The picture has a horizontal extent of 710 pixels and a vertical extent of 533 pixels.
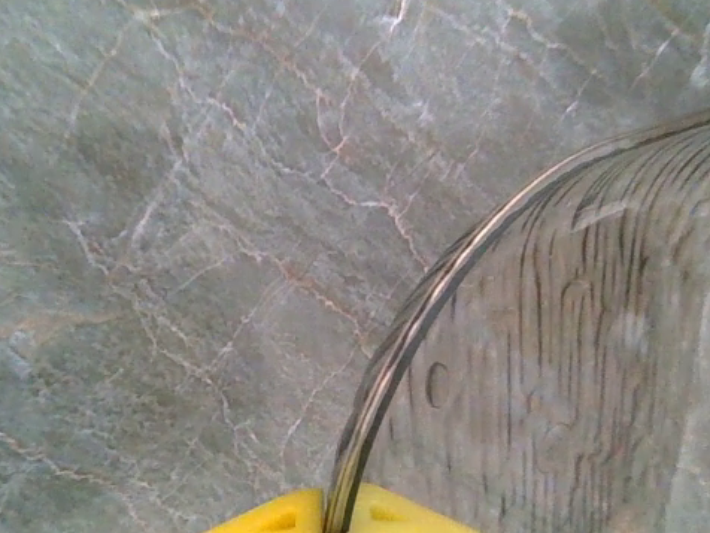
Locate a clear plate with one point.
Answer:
(580, 376)

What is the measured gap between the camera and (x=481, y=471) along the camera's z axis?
0.14 m

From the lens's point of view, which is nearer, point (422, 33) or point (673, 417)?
point (422, 33)

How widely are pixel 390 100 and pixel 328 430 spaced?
7.1cm

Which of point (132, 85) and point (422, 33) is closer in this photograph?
point (132, 85)

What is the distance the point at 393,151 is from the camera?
0.12 metres

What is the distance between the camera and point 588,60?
141 millimetres

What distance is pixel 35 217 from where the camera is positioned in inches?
3.91

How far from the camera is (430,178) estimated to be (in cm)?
12.8

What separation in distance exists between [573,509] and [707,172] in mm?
99

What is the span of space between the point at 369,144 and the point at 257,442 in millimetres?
66

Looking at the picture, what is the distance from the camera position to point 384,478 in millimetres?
123

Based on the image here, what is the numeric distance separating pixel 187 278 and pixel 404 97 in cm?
5.8

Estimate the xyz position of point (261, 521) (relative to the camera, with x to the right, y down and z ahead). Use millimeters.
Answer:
(-13, 34, 76)

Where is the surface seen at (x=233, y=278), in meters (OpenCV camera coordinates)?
(-0.024, 0.002, 0.114)

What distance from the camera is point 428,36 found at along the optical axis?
0.12m

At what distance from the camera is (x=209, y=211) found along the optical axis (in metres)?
0.11

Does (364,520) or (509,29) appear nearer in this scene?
(364,520)
